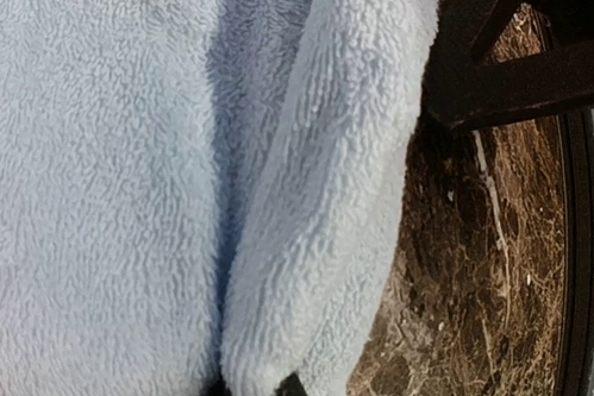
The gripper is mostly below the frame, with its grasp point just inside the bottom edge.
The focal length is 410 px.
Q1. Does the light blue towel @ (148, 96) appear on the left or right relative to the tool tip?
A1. left

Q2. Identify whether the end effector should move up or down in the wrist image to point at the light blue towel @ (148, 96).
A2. up

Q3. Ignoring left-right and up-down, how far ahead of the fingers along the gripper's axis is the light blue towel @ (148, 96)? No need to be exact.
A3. 31 mm

